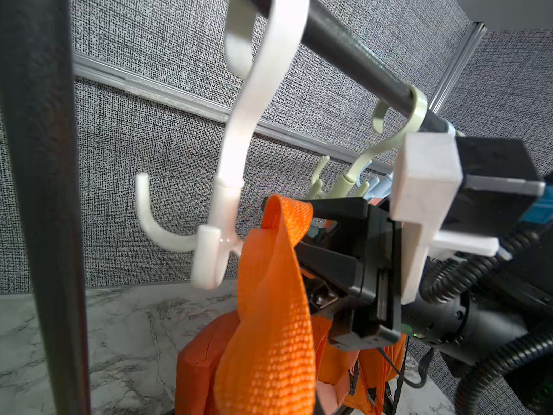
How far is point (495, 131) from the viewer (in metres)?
0.685

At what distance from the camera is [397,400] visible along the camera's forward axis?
473mm

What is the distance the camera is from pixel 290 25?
0.069 meters

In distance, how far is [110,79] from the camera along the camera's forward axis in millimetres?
411

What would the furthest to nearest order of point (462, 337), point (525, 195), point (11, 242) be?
point (11, 242), point (462, 337), point (525, 195)

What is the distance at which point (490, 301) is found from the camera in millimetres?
171

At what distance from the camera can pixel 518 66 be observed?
0.662 metres

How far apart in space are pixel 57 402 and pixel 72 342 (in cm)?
4.2

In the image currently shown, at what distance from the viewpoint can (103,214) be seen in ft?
1.741

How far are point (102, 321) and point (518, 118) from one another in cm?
116.1

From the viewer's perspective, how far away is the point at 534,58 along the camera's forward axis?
638mm

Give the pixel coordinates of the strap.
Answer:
(273, 287)

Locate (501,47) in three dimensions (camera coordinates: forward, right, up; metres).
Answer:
(0.698, 0.666, 0.446)

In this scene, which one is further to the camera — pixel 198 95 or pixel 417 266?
pixel 198 95

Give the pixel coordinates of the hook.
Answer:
(234,150)

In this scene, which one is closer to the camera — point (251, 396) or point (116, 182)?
point (251, 396)

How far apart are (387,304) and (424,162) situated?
8.9 cm

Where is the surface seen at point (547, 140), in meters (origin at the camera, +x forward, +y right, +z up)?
(0.602, 0.697, 0.161)

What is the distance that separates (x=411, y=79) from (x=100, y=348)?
3.360ft
